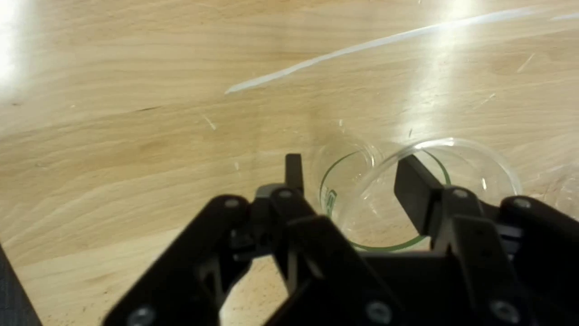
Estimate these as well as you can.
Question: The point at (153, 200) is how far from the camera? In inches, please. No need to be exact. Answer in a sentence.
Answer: From the viewpoint of this photo, the point at (153, 200) is 9 inches away.

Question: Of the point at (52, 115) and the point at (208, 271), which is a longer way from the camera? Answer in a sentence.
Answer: Of the two, the point at (52, 115) and the point at (208, 271), the farther is the point at (52, 115).

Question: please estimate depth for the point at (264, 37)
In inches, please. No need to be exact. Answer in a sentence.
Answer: The point at (264, 37) lies at roughly 8 inches from the camera.

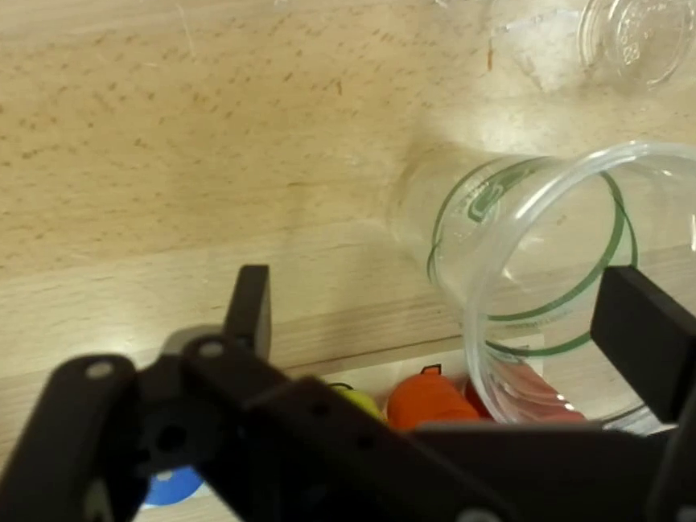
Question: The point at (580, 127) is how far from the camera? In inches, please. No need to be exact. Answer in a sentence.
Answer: From the viewpoint of this photo, the point at (580, 127) is 11 inches away.

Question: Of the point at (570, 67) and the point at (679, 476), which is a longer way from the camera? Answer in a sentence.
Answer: Of the two, the point at (570, 67) and the point at (679, 476), the farther is the point at (570, 67).

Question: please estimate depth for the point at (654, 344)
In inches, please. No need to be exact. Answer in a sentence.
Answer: The point at (654, 344) lies at roughly 5 inches from the camera.

